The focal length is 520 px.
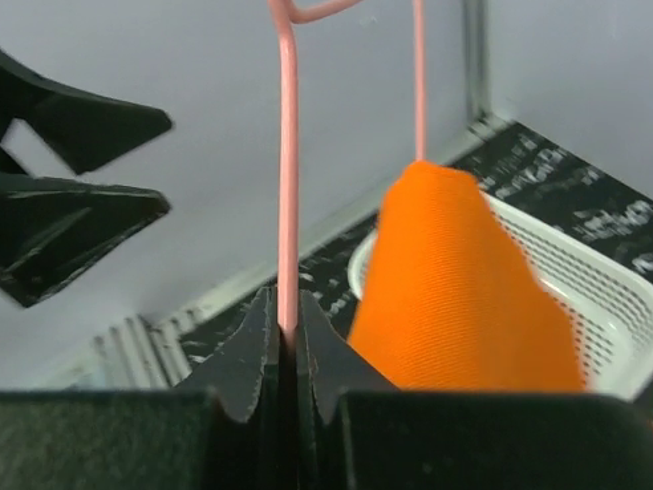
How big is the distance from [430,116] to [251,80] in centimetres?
37.4

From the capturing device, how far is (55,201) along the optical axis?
0.746 ft

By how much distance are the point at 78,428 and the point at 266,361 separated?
6.0cm

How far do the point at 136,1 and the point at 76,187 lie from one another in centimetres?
43.8

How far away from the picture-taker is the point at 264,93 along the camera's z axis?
0.739m

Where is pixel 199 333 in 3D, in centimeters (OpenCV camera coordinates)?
(-20.3, 14.2, 82.2)

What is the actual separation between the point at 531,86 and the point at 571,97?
0.253 ft

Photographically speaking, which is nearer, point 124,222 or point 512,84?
point 124,222

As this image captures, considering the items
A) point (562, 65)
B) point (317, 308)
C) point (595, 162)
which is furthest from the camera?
point (595, 162)

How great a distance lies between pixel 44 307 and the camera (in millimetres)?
766

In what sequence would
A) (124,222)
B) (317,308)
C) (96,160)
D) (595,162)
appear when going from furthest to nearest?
(595,162)
(96,160)
(124,222)
(317,308)

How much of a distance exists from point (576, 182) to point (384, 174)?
321mm

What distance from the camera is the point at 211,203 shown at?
31.95 inches

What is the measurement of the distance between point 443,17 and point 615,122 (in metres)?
0.300

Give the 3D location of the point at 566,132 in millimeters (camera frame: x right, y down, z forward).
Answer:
(382, -181, 848)

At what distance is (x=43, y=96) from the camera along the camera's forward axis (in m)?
0.293

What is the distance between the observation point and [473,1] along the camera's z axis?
2.685ft

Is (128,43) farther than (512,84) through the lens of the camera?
No

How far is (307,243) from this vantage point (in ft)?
2.957

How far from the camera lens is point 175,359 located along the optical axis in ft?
2.638

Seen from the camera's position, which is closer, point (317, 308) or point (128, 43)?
point (317, 308)

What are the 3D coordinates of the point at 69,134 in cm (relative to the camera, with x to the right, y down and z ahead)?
(-15.9, -6.8, 31.0)

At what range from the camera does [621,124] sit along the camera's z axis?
74.5cm
